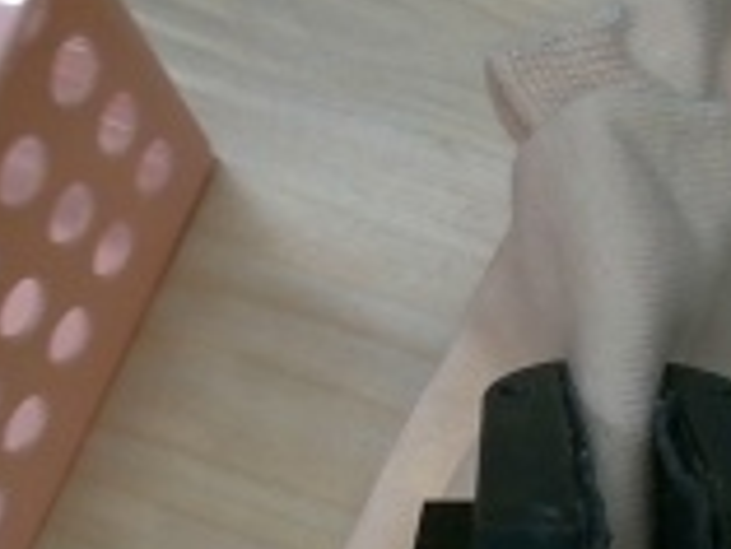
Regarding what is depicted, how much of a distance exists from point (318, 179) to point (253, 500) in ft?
0.195

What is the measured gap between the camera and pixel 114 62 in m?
0.150

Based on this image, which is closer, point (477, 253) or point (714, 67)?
point (714, 67)

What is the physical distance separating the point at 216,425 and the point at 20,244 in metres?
0.051

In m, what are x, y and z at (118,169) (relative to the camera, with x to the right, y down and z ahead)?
(-0.036, -0.015, 0.161)

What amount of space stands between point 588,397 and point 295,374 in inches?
3.51

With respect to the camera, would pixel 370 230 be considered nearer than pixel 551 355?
No

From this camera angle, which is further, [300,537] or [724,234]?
[300,537]

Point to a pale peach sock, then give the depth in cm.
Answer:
[654, 225], 10.2 cm

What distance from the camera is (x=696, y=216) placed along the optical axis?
0.107m

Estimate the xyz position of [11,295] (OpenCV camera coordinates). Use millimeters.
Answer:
(-47, 3, 146)

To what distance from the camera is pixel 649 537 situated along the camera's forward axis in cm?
9.0

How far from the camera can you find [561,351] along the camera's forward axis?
0.113 metres

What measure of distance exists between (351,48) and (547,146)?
3.63 inches

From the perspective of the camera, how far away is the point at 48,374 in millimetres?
161

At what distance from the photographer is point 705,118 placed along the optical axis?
0.363 ft

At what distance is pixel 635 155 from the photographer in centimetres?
10.7

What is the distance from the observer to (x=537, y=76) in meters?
0.125

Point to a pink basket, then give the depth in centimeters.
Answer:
[2, 225], 13.8 centimeters
